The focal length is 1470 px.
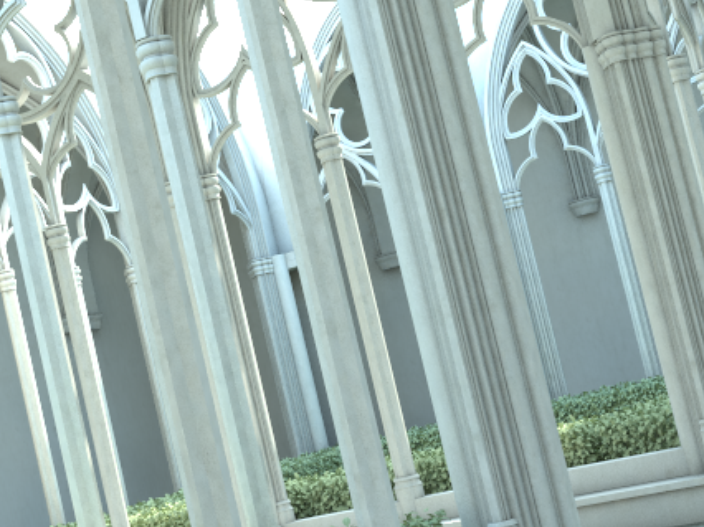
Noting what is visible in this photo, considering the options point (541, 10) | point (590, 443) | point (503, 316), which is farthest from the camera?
point (541, 10)

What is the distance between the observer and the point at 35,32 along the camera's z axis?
19.3 metres

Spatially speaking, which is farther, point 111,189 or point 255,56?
point 111,189

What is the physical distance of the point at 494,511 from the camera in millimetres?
7817

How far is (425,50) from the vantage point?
8132 mm

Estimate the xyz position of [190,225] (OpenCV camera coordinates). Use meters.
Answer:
(-0.99, -0.23, 8.96)

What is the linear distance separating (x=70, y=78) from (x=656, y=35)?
6158mm

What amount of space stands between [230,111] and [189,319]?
29.3 feet

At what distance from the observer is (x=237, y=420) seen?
8860 mm

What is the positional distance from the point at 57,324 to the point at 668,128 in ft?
18.1

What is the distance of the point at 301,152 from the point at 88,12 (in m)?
1.44

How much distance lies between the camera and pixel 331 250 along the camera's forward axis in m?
6.72

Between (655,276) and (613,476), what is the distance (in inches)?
69.1

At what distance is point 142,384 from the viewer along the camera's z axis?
26.7m

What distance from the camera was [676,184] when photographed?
12.2 meters

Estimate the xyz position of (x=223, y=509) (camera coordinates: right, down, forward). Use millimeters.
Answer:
(-481, 925, 5484)

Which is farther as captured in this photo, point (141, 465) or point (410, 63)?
point (141, 465)

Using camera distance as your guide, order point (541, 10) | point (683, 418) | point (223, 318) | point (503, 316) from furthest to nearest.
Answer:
point (541, 10) → point (683, 418) → point (223, 318) → point (503, 316)

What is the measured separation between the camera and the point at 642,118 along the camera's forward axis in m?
12.2

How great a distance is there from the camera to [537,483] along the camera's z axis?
311 inches

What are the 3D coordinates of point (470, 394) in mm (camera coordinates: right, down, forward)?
(633, 701, 7866)

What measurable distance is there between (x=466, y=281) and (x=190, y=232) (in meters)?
1.91

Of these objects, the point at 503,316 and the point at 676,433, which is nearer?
the point at 503,316
